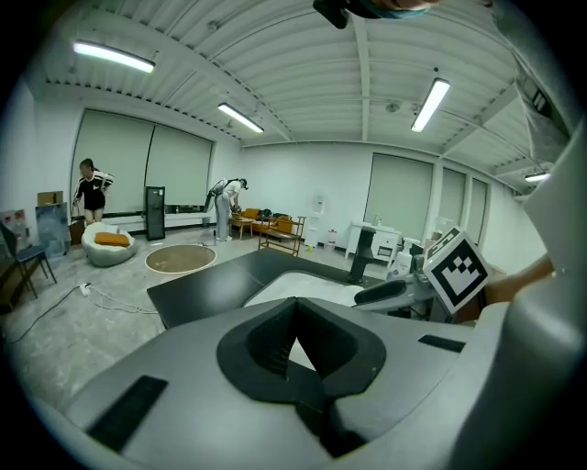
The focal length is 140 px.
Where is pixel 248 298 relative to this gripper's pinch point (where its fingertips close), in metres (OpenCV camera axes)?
(-0.112, 0.099, 0.172)

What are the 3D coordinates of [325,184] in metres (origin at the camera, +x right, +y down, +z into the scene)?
(0.777, -1.186, 3.404)

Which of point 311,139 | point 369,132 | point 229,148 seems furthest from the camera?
point 229,148

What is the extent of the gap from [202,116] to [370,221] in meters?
4.968

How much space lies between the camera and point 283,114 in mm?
2501

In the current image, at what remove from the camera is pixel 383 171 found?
2854 mm

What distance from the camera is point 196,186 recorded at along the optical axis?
11.432ft

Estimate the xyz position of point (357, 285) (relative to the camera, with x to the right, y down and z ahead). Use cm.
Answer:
(19.1, 17.0, 38.7)

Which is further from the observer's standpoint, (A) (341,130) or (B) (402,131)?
(A) (341,130)

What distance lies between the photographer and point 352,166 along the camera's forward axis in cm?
307.9

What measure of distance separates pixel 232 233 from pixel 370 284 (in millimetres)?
3722

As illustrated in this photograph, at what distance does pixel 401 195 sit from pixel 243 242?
384.1cm

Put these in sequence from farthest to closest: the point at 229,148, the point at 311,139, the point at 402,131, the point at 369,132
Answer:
1. the point at 229,148
2. the point at 311,139
3. the point at 369,132
4. the point at 402,131

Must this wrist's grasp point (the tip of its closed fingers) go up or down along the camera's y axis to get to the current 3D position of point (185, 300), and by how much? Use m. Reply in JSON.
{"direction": "down", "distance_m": 0.090}

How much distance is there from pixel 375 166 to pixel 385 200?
862 mm

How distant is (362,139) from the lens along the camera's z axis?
2661mm

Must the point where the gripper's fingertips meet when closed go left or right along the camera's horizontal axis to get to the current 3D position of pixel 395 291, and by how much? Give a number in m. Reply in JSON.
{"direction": "right", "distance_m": 0.158}

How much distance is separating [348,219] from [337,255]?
3.063ft

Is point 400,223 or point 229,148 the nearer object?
point 400,223

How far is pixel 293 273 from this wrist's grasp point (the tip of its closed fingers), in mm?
344

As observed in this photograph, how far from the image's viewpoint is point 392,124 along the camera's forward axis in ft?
6.593

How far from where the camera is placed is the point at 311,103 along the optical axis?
202.7cm

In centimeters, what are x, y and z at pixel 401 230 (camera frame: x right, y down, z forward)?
(256.3, 1.2, 286.2)

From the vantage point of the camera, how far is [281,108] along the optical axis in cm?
230.2

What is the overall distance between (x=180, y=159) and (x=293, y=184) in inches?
126.07

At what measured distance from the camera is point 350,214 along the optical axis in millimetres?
3241

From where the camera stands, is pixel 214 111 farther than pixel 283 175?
No
